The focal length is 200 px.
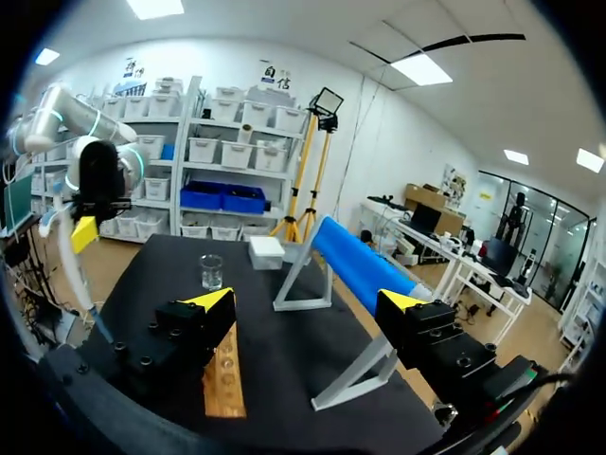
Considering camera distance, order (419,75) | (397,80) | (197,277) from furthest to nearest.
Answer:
(397,80), (419,75), (197,277)

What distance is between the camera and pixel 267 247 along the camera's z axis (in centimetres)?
67.5

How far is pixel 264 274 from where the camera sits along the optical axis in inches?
24.91

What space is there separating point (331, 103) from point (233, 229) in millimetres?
1575

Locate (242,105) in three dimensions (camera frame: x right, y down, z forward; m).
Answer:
(-0.690, -1.248, 1.811)

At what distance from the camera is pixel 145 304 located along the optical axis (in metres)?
0.343

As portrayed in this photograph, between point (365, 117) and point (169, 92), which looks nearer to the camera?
point (169, 92)

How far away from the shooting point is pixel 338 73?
215.1 cm

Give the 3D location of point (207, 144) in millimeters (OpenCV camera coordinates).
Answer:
(-917, -715, 1590)

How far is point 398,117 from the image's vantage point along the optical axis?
2.662 metres

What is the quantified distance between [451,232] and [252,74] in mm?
3756

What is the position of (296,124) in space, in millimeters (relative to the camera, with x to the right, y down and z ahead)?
(-100, -946, 1786)

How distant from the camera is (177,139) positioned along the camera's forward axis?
56.75 inches

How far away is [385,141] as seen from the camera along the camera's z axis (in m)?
2.744

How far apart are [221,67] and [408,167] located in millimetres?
3211

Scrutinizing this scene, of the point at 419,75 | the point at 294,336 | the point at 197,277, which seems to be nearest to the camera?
the point at 294,336

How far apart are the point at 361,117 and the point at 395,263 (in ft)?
6.641

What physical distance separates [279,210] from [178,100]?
169.3cm

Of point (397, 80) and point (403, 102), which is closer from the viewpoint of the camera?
point (397, 80)

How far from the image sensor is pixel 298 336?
0.411m

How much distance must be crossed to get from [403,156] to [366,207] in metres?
1.336

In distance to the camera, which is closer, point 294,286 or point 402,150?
point 294,286

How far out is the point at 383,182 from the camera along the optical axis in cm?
296.8
